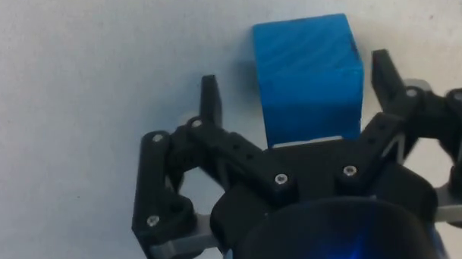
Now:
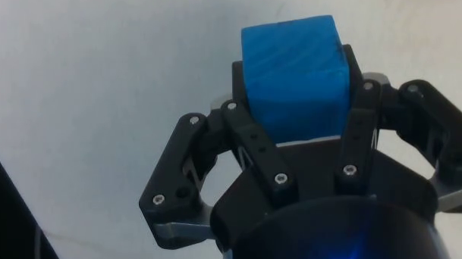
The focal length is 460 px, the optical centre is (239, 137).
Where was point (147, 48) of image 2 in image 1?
[87, 88]
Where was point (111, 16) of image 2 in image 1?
[29, 46]
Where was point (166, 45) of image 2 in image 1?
[115, 84]
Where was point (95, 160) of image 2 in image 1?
[31, 224]
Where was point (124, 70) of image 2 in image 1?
[56, 117]
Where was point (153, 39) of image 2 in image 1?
[95, 76]
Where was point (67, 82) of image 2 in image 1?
out of view
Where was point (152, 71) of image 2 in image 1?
[98, 117]
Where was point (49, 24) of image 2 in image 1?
out of view
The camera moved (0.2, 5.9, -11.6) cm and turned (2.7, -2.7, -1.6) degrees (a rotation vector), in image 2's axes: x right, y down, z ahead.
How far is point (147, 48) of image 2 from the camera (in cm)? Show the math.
In image 1: (87, 88)
Lens distortion: small
Corrected for the turn = (87, 88) rotated by (-2.7, 2.7, 1.6) degrees = (112, 107)
Disparity in y = 107 − 48 = 59 px
Pixels from centre = 107 − 137 = -30 px
Depth = (focal length × move down − pixels from centre × move ahead) ÷ disparity = (460 × 5.9 − (-30) × (-11.6)) ÷ 59 = (2714 − 348) ÷ 59 = 2366 ÷ 59 = 40.1 cm
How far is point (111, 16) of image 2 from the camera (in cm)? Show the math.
In image 1: (29, 46)
Lens distortion: small
Corrected for the turn = (29, 46) rotated by (-2.7, 2.7, 1.6) degrees = (59, 65)
Disparity in x = 59 − 111 = -52 px
Pixels from centre = 59 − 239 = -180 px
Depth = (focal length × move right − pixels from centre × move ahead) ÷ disparity = (460 × 0.2 − (-180) × (-11.6)) ÷ (-52) = (92 − 2088) ÷ (-52) = -1996 ÷ (-52) = 38.4 cm
